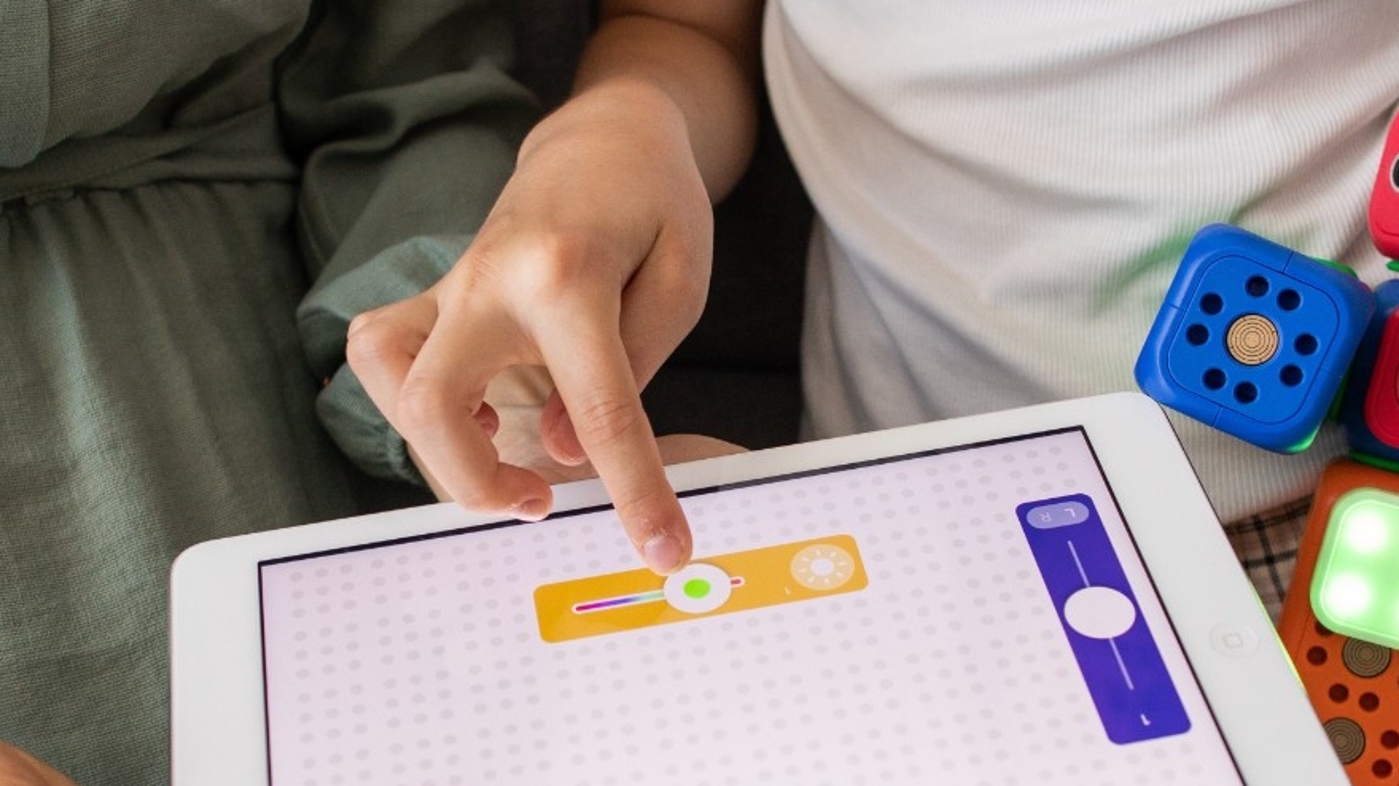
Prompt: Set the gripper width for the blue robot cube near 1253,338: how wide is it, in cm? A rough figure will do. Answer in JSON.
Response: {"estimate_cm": 5}

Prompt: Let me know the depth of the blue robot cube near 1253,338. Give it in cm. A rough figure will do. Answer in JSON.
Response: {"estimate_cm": 46}

